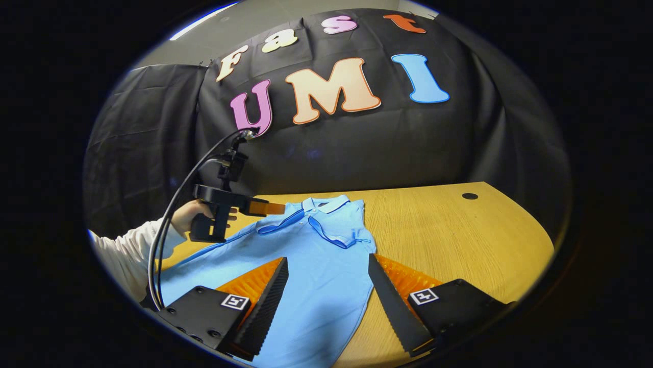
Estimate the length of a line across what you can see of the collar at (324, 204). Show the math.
Real span: about 14.6 cm
Edge pixels: (302, 206), (346, 203)
Apparent span = sqrt((346 - 302)^2 + (206 - 203)^2) = 44 px
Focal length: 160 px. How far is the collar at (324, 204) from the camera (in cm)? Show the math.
Distance from the camera = focal length * real span / apparent span = 160 * 14.6 / 44 = 53.1 cm
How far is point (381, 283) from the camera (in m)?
0.101
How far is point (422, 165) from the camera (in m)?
0.537
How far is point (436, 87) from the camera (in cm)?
40.0
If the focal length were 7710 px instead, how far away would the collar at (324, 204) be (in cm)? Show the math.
Distance from the camera = focal length * real span / apparent span = 7710 * 14.6 / 44 = 2558.3 cm
